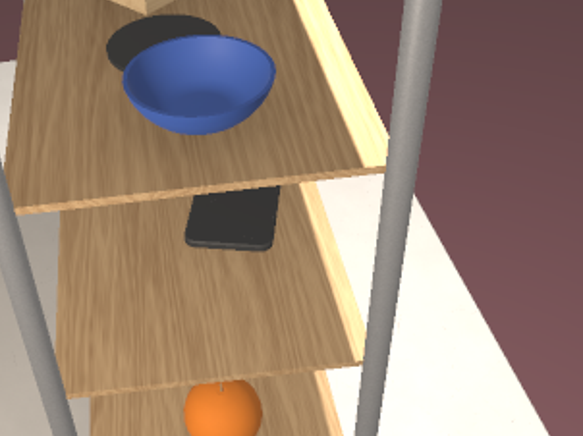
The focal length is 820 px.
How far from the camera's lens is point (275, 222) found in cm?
72.6

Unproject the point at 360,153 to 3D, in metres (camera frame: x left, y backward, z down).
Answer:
(-0.041, -0.509, -0.039)

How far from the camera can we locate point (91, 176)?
0.490 m

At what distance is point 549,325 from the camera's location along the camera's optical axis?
1.877 metres

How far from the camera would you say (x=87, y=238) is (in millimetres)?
717

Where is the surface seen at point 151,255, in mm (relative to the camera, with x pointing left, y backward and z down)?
(121, -702, 33)

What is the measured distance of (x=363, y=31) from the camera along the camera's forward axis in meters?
2.826

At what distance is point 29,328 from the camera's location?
0.524 m

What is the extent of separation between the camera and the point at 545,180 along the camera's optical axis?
2.246 meters

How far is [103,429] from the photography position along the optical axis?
78.3 cm

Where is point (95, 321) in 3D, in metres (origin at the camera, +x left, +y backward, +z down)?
(0.157, -0.645, 0.084)

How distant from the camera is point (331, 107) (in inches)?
21.48
